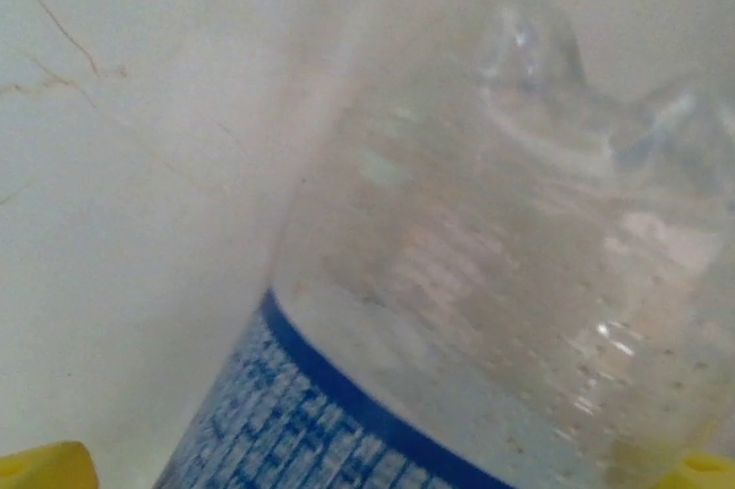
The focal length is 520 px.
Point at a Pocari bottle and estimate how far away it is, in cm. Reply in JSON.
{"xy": [508, 318], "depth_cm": 10.8}
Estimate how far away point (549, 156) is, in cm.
10.6
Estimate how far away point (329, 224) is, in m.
0.106
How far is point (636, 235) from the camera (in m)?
0.108
